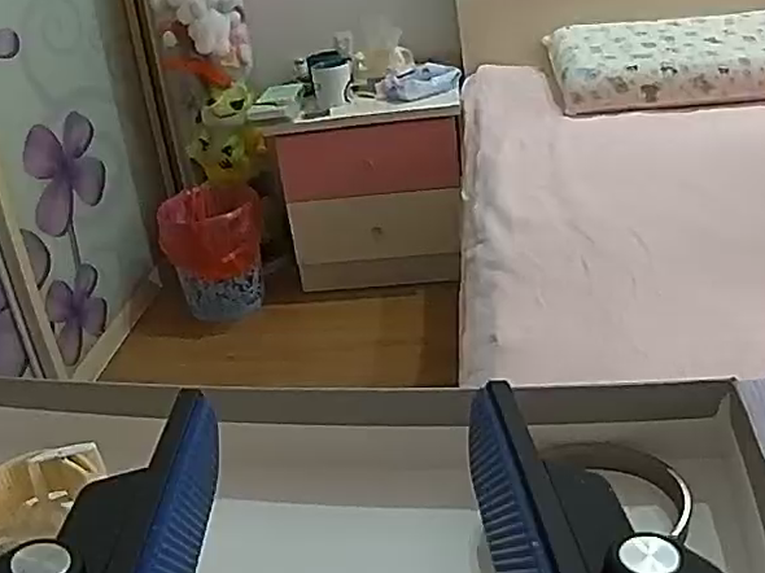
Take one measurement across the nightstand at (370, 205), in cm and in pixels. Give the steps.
Physical size ≈ 46.5 cm
Edge pixels: (362, 97), (376, 286)
Size in pixels = √((376 − 362)² + (286 − 97)²) = 190 px
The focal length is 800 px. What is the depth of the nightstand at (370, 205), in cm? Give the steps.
Distance from the camera = focal length × physical size / size in pixels = 800 × 46.5 / 190 = 195.8 cm
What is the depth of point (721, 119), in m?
1.458
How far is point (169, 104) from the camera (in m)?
2.160
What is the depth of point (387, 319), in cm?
185.5
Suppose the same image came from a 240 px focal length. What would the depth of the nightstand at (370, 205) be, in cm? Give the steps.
Distance from the camera = focal length × physical size / size in pixels = 240 × 46.5 / 190 = 58.7 cm
